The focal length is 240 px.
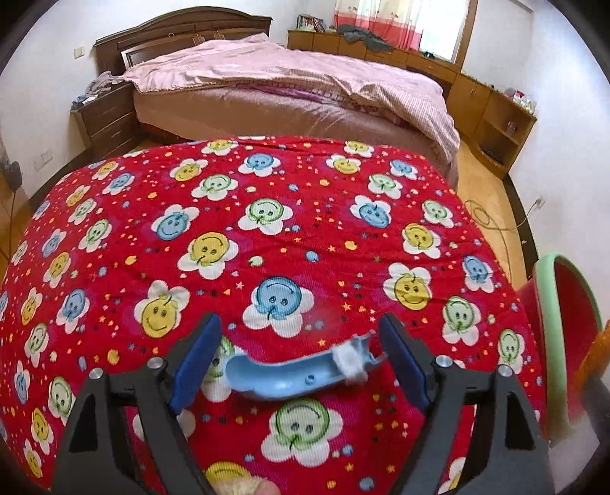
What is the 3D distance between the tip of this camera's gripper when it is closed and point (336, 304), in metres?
0.021

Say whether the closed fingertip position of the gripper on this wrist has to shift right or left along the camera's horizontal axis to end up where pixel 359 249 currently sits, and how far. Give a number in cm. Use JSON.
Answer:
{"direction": "right", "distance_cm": 4.1}

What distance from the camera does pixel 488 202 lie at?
1.305 m

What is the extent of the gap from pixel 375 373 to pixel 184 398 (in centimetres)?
9.5

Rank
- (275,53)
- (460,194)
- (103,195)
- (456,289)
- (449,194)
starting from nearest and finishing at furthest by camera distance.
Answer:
(456,289) → (103,195) → (449,194) → (460,194) → (275,53)

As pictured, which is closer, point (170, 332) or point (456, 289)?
point (170, 332)

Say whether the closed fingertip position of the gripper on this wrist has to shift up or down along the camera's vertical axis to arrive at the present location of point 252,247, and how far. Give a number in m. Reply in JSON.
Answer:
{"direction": "up", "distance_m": 0.038}

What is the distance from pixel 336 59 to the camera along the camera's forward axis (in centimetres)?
137.9

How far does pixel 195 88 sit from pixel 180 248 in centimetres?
111.3

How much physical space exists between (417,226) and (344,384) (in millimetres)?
142

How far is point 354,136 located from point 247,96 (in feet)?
1.523

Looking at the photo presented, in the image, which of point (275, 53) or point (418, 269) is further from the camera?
point (275, 53)

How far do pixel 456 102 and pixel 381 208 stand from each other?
293.0 cm

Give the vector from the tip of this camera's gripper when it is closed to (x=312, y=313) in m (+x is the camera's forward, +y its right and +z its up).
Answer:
(0.000, 0.006, 0.000)

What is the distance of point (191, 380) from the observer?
7.2cm

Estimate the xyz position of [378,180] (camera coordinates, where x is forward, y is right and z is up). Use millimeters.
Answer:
(219, 76, 71)

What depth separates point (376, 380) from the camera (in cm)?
10.8

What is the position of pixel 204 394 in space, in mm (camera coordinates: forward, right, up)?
(95, -49, -72)

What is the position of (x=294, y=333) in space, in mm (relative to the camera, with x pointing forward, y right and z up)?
(122, -4, -44)

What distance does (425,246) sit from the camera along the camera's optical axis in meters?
0.170

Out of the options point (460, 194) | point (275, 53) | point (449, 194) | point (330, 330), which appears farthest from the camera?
point (275, 53)

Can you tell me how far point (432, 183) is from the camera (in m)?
0.235

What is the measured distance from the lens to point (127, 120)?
1082mm

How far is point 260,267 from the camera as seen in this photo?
0.480 ft

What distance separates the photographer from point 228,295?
0.433 feet

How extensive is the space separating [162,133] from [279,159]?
1.432m

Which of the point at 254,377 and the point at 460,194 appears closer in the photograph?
the point at 254,377
